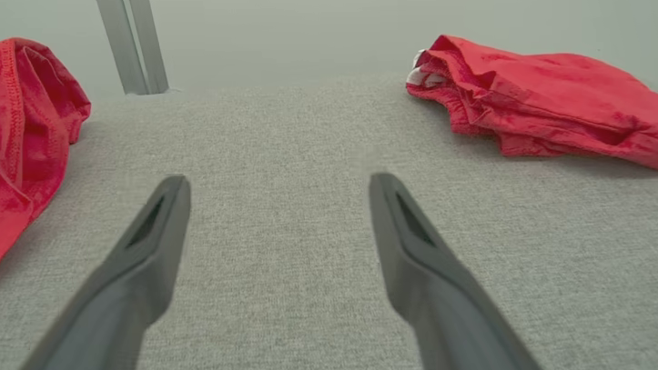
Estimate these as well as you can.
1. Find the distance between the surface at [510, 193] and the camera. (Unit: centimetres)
28.6
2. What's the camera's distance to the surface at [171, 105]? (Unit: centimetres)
39.9
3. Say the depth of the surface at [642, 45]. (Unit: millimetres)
801
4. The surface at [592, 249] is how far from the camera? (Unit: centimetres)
25.3
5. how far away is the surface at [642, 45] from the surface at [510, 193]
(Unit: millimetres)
701
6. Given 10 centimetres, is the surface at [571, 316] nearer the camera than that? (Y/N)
N.
